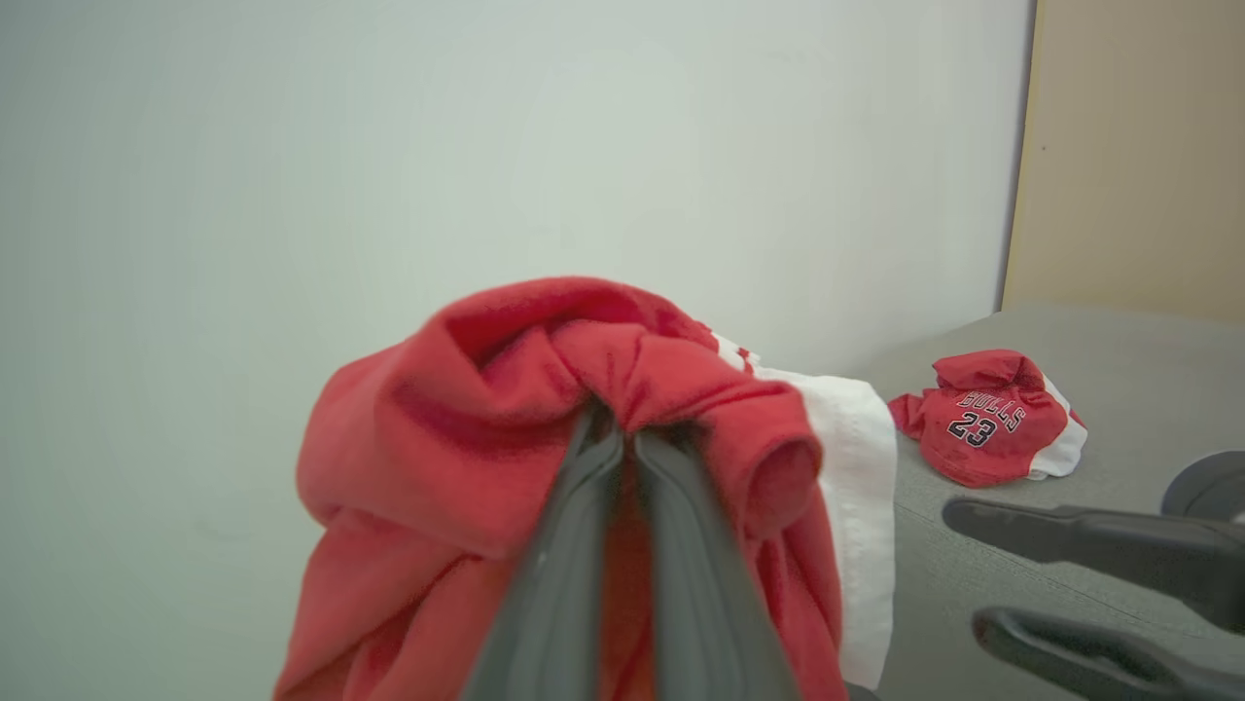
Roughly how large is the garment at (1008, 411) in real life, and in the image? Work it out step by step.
Physical span ≈ 13.7 cm
Endpoints: (940, 471), (1048, 378)
Span in pixels = √((1048 − 940)² + (471 − 378)²) = 143 px
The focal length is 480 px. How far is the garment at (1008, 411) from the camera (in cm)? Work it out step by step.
Depth = focal length × physical span ÷ span in pixels = 480 × 13.7 ÷ 143 = 46.0 cm
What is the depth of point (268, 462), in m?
0.437
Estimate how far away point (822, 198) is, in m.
0.824
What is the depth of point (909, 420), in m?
0.534
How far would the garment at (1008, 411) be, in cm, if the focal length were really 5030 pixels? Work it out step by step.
Depth = focal length × physical span ÷ span in pixels = 5030 × 13.7 ÷ 143 = 481.9 cm
